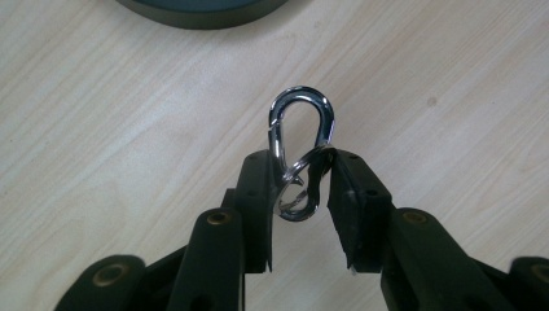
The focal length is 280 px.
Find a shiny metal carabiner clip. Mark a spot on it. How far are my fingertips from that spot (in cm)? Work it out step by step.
Where the fingertips would meet: pixel (298, 174), depth ≈ 11.4 cm
Shiny metal carabiner clip: pixel (317, 158), depth ≈ 10.1 cm
Forward = object depth − fingertip depth = 10.1 − 11.4 = -1.3 cm
Right of the fingertips ≈ 0.6 cm
Down from the fingertips ≈ -0.6 cm
Straight-line distance = √(forward² + right² + down²) = √((-1.3)² + 0.6² + (-0.6)²) = 1.6 cm
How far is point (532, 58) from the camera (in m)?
0.17
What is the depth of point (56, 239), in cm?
16.2
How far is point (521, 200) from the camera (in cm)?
19.3
